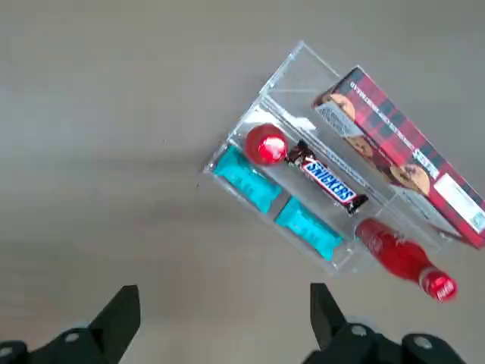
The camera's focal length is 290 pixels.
remaining stroke from fingertips to the bottle seen at (399, 254) = 192mm
jaws-to-tartan shortbread box seen at (356, 108) translation = right 120mm; up 113mm; forward 148mm
the bottle seen at (399, 254) offset from gripper (L/R) = right 197mm
